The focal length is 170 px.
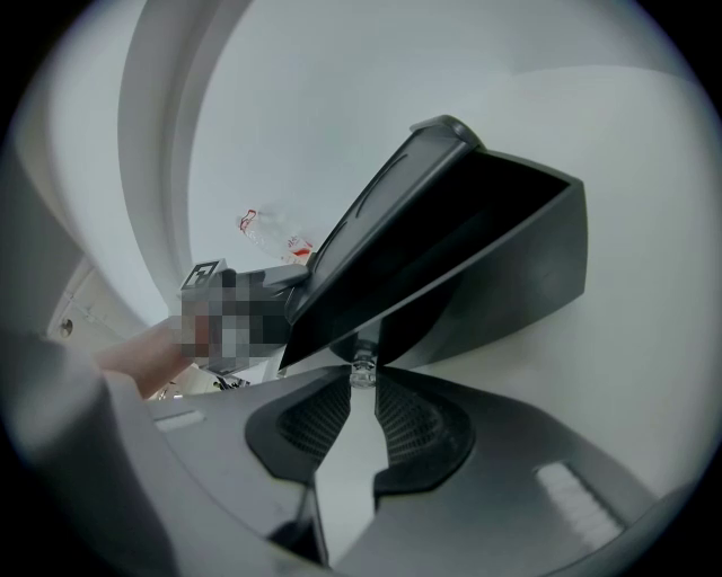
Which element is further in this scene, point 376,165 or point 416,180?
point 376,165

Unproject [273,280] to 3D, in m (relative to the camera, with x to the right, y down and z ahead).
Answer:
(-0.115, -0.008, 0.204)

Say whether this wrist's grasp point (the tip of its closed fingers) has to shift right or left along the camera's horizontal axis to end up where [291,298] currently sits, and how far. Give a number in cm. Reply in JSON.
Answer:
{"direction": "left", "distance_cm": 8.9}

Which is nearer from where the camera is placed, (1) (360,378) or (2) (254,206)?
(1) (360,378)

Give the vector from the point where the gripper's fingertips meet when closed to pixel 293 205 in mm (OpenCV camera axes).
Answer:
(-182, -274, 317)

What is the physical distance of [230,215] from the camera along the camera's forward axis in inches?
17.36

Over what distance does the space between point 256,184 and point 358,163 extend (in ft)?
0.907

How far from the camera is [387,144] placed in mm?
306

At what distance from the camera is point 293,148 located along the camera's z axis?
0.314 m

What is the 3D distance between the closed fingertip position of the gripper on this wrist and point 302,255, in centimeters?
41.4

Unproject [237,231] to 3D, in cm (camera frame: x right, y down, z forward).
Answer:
(-42.1, -18.3, 48.3)

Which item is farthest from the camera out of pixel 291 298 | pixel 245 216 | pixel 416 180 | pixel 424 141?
pixel 245 216

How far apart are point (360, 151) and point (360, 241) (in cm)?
33.7

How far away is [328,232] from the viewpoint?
485mm

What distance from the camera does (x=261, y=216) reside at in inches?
17.56

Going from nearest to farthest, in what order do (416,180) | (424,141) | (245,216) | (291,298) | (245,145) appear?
(416,180)
(424,141)
(291,298)
(245,145)
(245,216)

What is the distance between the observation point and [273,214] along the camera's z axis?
0.443 meters

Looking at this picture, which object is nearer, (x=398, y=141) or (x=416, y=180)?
(x=416, y=180)

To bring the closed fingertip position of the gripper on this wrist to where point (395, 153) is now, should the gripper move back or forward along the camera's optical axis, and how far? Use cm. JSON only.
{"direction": "forward", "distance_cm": 5.8}

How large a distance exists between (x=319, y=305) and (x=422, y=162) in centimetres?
14.7

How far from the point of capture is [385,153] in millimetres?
321

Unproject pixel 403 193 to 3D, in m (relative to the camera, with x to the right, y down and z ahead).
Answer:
(0.025, -0.059, 0.098)

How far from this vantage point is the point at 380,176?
18.3 centimetres

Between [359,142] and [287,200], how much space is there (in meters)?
0.237

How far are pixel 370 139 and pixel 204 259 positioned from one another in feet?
2.596

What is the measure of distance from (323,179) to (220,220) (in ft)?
1.275

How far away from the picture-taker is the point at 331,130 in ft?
0.941
